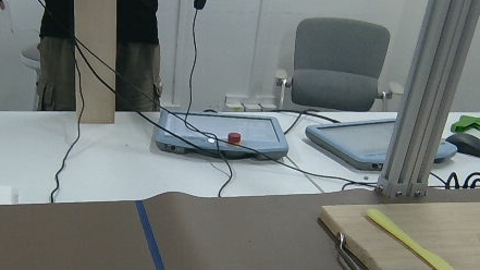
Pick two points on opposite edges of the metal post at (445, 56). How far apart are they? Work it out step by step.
Physical size ≈ 6.7 cm
Endpoints: (416, 47), (464, 62)
Size in the image = √((464 − 416)² + (62 − 47)²) = 50 px
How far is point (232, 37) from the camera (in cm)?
258.4
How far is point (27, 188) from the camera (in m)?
0.925
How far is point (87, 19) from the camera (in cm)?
115.0
